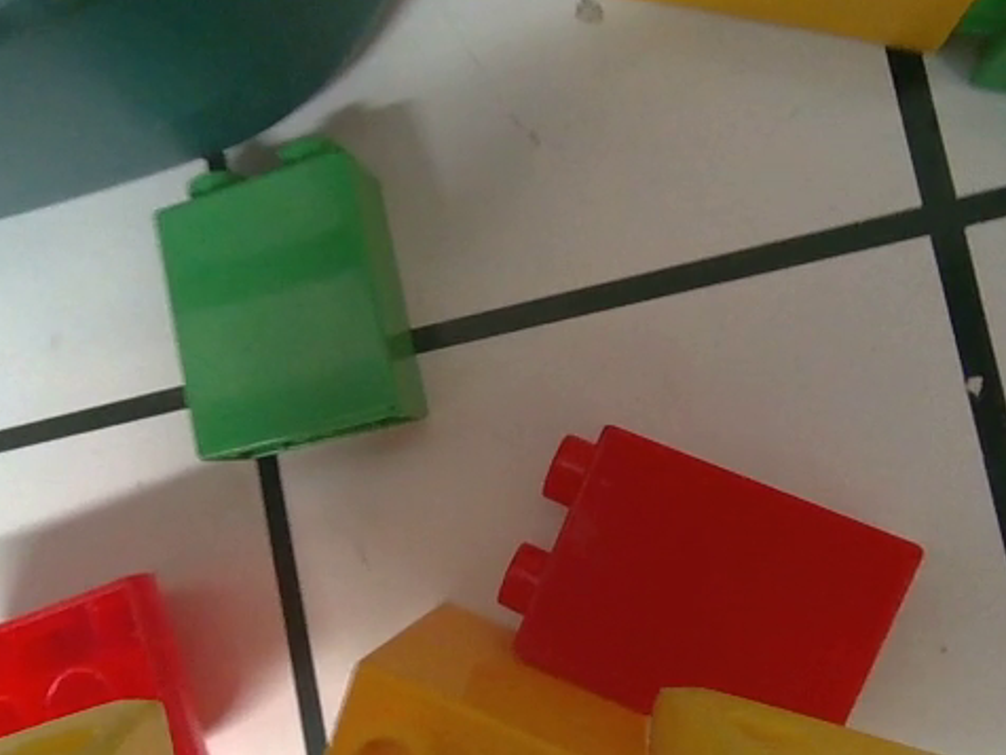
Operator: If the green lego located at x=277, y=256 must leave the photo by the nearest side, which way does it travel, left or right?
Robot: Left
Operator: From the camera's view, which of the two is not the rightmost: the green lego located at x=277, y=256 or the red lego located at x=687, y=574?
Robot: The green lego
